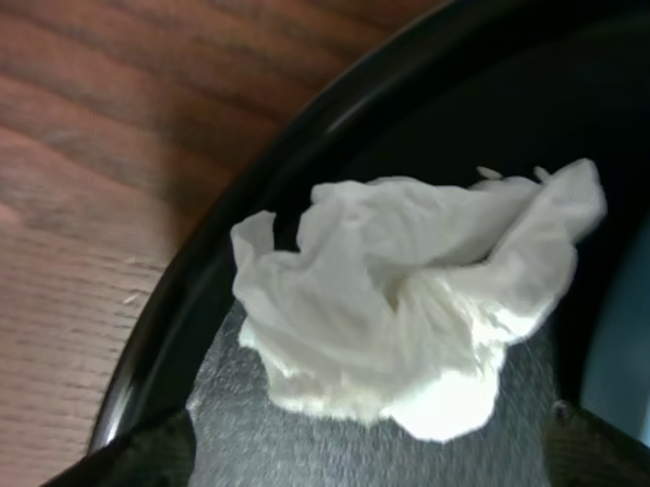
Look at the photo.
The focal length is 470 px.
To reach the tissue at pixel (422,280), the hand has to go right.
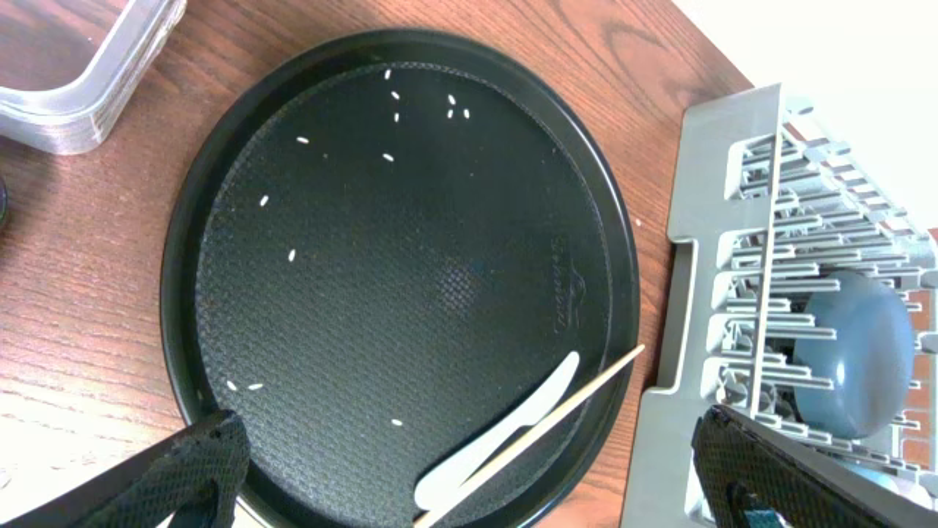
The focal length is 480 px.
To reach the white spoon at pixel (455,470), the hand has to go left.
